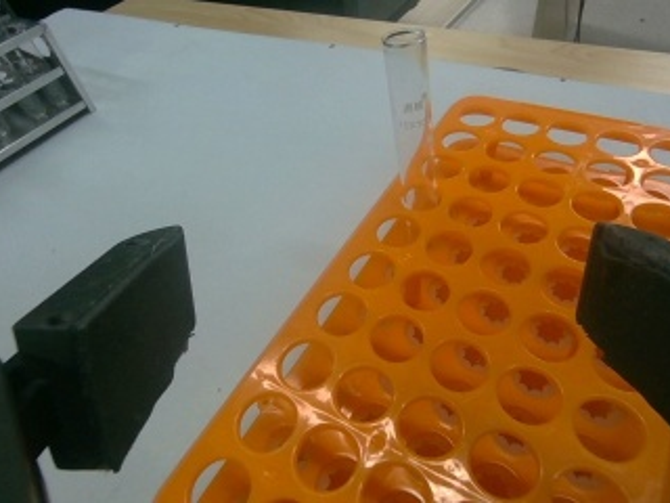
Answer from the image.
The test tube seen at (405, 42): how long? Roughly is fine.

0.06 meters

